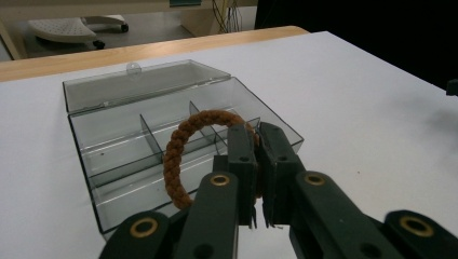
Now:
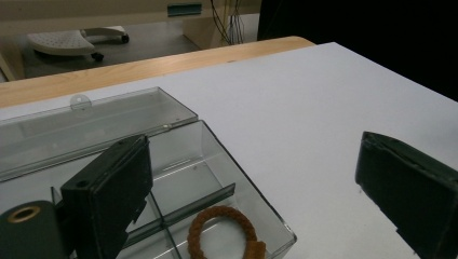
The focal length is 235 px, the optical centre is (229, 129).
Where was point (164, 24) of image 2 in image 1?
[161, 15]
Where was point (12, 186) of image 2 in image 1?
[118, 110]
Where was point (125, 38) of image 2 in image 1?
[125, 27]
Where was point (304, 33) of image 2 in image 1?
[298, 26]
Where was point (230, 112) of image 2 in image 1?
[247, 80]
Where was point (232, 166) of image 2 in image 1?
[258, 105]
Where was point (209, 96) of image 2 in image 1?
[228, 68]
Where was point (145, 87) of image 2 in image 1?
[178, 60]
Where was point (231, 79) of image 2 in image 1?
[244, 56]
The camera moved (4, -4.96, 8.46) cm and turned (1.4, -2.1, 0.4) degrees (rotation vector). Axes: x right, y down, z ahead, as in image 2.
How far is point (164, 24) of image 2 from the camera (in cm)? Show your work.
Match in image 1: (161, 15)
Lens distortion: small
With the camera's turn undone = (161, 15) rotated by (-1.4, 2.1, -0.4) degrees = (170, 24)
Parallax in x = 170 - 164 = 6 px, too small to triangulate
Depth by eye ≈ 216.9 cm
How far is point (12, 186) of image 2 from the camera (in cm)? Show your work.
Match in image 1: (118, 110)
Lens distortion: small
With the camera's turn undone = (118, 110) rotated by (-1.4, 2.1, -0.4) degrees = (128, 117)
Parallax in x = 128 - 12 = 116 px
Pixels from centre = 128 - 229 = -101 px
Depth = (focal length · move right - pixels from centre · move ahead) / parallax = (235 · 4 - (-101) · 8.46) / 116 = (940 - (-854.46)) / 116 = 1794.46 / 116 = 15.5 cm
